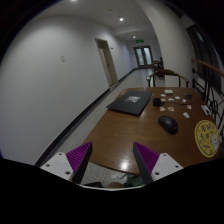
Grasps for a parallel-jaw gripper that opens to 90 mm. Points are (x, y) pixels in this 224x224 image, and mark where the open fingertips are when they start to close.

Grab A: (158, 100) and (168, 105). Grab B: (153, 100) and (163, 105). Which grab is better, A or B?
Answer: B

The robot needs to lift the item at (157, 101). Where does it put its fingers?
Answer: [[151, 103], [163, 104]]

